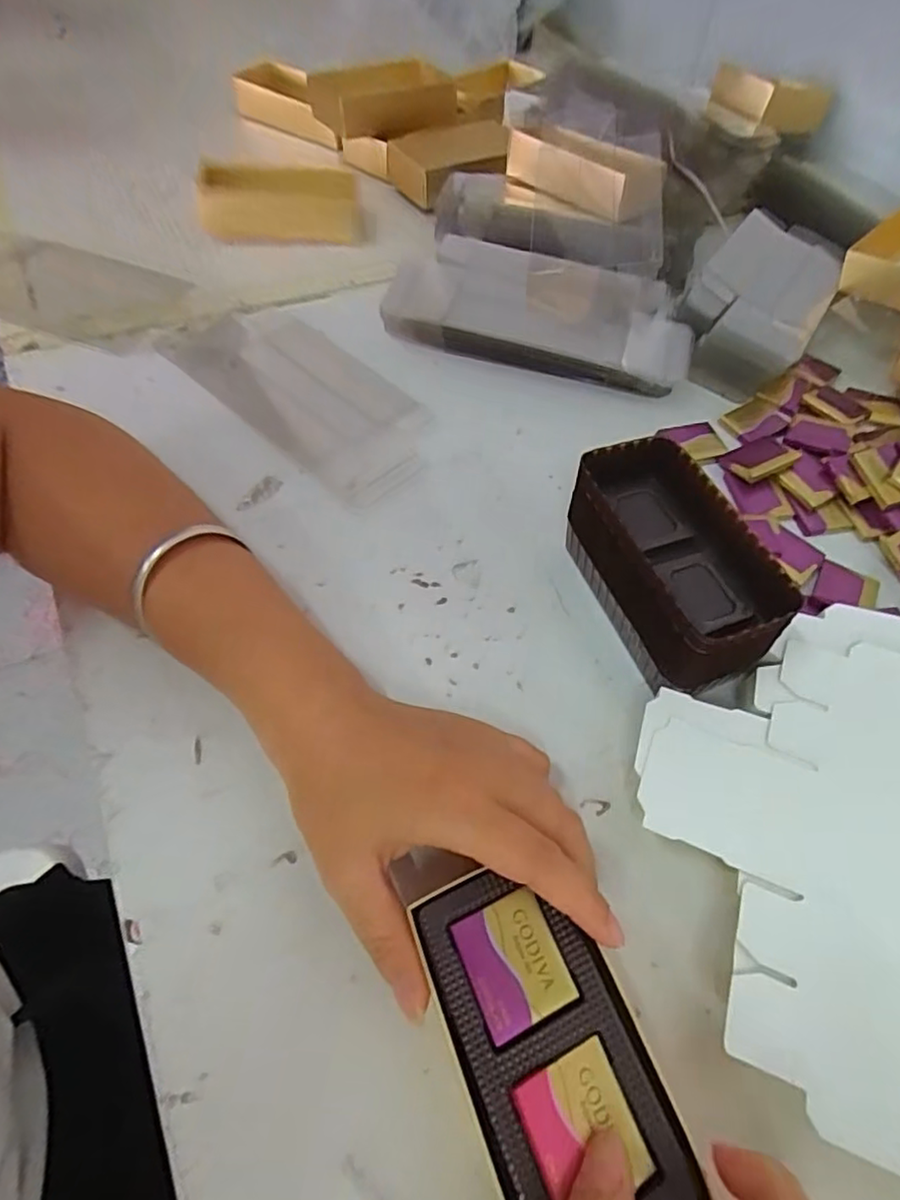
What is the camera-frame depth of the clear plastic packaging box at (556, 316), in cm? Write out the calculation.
Opposite edges: (393, 279), (693, 349)
Real size across the view ≈ 21.0 cm
Size in the image = √((693 - 393)² + (349 - 279)²) = 308 px
Focal length ≈ 620 px
Distance = focal length × real size / size in the image = 620 × 21.0 / 308 = 42.3 cm
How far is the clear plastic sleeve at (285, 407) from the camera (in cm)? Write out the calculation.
Opposite edges: (215, 321), (411, 477)
Real size across the view ≈ 16.1 cm
Size in the image = √((411 - 215)² + (477 - 321)²) = 251 px
Distance = focal length × real size / size in the image = 620 × 16.1 / 251 = 39.8 cm
